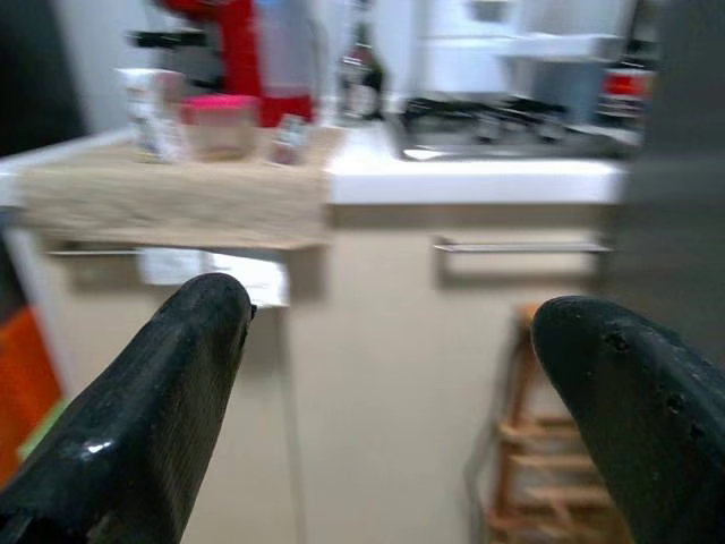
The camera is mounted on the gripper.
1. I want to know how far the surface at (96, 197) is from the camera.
Approximately 0.447 m.
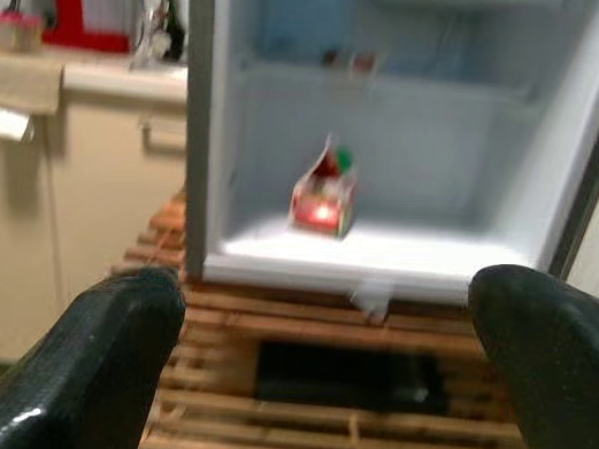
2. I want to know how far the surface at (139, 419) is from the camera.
Approximately 0.080 m.
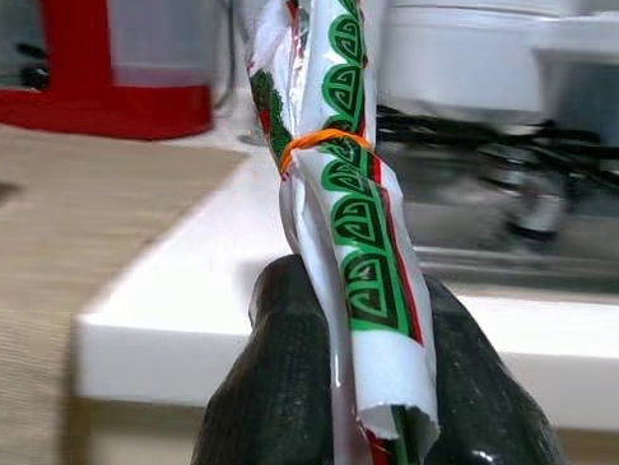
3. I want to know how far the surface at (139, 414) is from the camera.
Approximately 0.214 m.
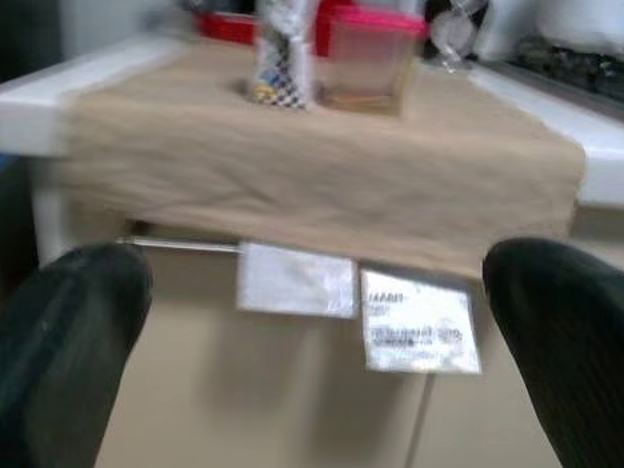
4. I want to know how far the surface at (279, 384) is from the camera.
Approximately 0.435 m.
